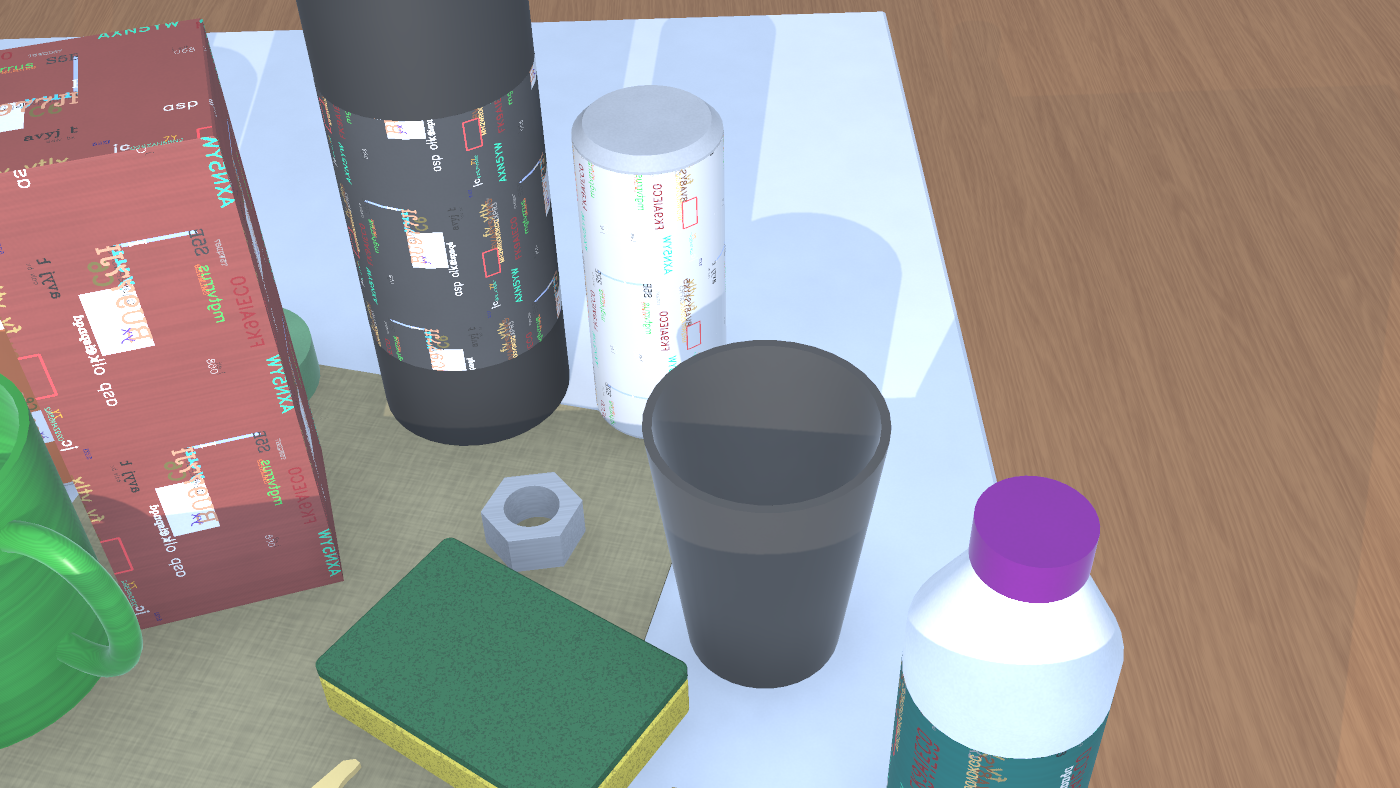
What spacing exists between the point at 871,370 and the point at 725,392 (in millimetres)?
146

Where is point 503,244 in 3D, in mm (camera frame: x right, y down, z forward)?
(-70, -53, 527)

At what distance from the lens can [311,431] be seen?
0.541 meters

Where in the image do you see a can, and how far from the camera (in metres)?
(649, 239), 0.512 metres

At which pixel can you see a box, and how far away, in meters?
(157, 323), 0.439 meters

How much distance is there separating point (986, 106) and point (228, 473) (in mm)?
1908

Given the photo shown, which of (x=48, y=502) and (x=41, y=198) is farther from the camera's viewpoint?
(x=48, y=502)

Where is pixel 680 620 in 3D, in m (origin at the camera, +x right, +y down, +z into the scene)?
(-0.007, 0.080, 0.520)

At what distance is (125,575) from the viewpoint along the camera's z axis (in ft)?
1.641

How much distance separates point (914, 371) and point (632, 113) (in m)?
0.175

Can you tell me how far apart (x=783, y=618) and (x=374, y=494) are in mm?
185

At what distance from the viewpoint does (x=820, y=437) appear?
488 mm

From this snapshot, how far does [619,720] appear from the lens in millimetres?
458

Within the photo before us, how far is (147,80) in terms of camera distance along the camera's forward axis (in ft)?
1.404

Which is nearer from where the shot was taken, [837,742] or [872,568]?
[837,742]

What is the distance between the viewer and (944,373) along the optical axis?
2.006 feet

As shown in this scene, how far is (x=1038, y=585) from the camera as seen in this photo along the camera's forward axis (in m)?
0.349

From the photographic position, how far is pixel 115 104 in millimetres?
419

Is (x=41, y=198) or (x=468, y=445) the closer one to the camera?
(x=41, y=198)
